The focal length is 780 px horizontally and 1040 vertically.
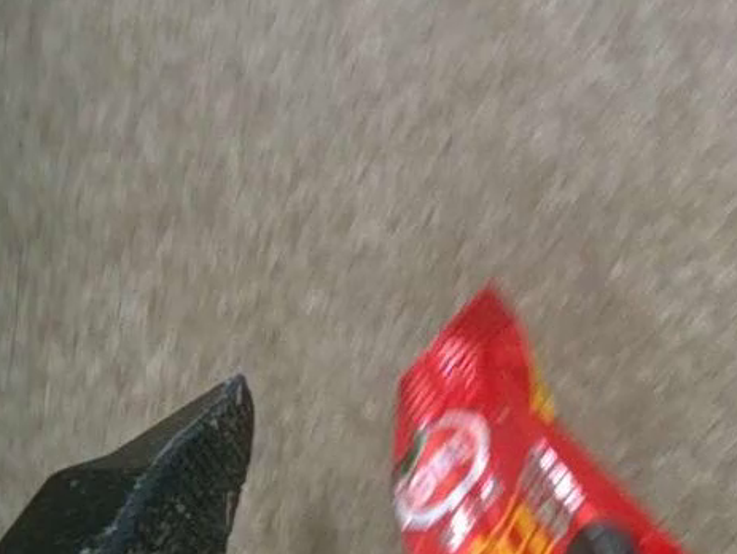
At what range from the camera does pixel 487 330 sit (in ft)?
0.468

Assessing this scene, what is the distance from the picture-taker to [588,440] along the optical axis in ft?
0.469

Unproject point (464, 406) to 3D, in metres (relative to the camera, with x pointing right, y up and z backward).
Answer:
(0.017, -0.018, -0.137)

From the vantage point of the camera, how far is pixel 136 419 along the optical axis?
0.158 metres

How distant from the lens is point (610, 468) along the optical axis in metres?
0.140

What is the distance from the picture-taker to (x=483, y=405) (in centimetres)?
13.6

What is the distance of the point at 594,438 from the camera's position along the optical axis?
0.469ft

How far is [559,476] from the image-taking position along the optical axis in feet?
0.415

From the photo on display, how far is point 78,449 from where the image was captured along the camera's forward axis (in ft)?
0.515

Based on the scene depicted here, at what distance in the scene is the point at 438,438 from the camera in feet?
0.450
